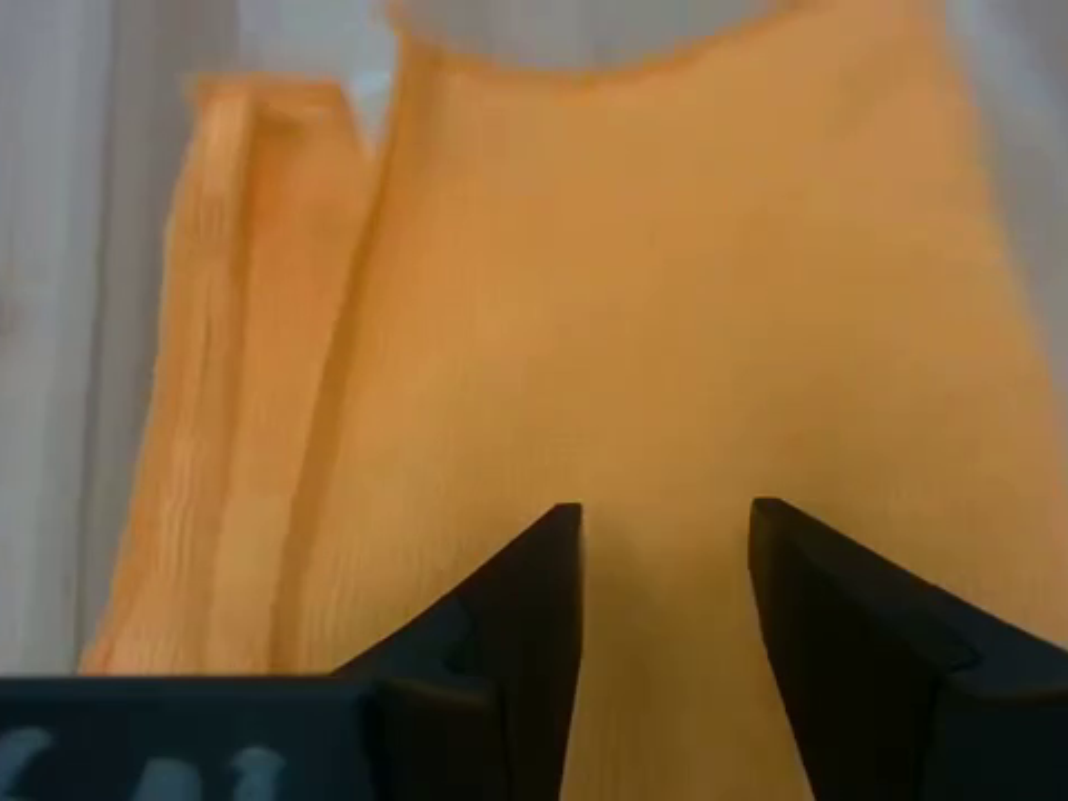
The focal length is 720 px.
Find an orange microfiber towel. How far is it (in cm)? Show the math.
Pixel: (646, 303)
Edges: (144, 455), (1048, 380)
Apparent size = sqrt((1048 - 144)^2 + (455 - 380)^2) = 907 px
Real size ≈ 16.6 cm
Depth = focal length * real size / apparent size = 720 * 16.6 / 907 = 13.2 cm
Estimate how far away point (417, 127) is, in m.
0.152
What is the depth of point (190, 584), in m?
0.123
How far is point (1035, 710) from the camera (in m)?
0.046
